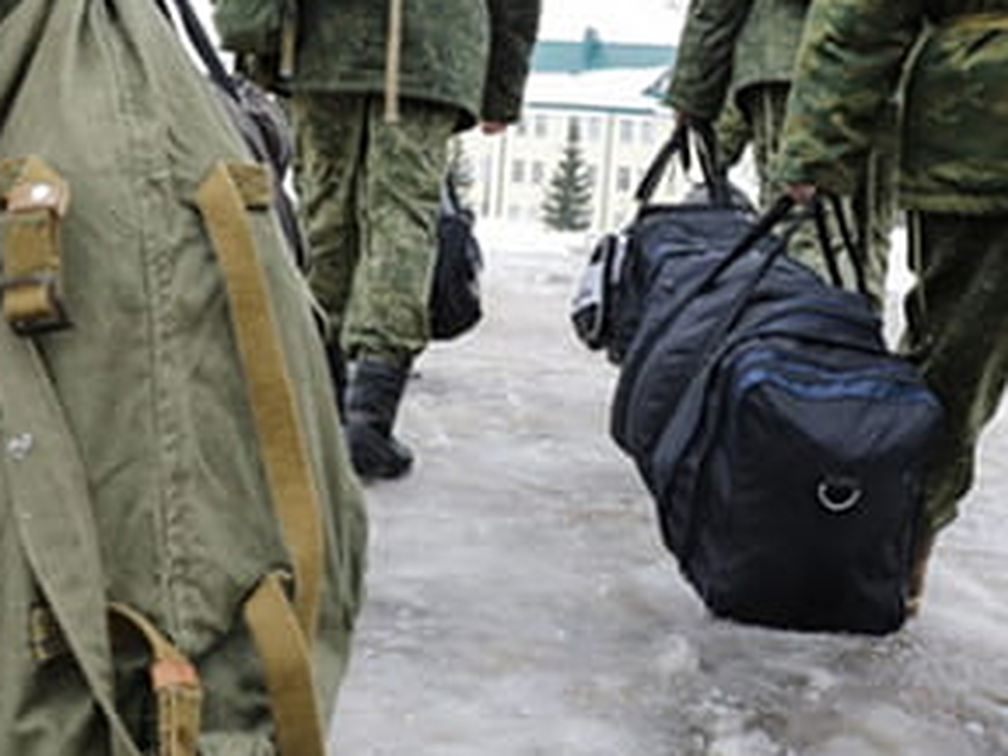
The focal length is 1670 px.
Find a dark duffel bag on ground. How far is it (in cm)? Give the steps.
Position in the image: (778, 442)
Edge pixels: (722, 253), (838, 628)
Span in pixels = √((838 - 722)² + (628 - 253)²) = 393 px
Actual span ≈ 38.4 cm
Distance = focal length · actual span / span in pixels = 1670 · 38.4 / 393 = 163.2 cm
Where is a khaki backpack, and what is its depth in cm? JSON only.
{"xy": [64, 397], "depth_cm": 94.6}
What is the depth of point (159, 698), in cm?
91.9
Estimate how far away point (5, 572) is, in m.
0.922
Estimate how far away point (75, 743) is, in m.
0.916
